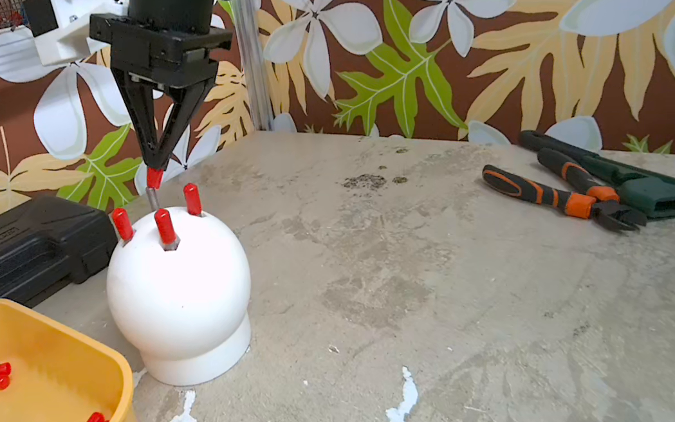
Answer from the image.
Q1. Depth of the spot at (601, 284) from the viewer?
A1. 406 mm

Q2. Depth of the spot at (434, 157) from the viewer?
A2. 659 mm

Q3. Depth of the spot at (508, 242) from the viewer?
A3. 468 mm

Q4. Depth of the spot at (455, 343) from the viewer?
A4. 356 mm

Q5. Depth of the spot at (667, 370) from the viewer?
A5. 331 mm

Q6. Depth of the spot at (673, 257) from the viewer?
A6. 431 mm

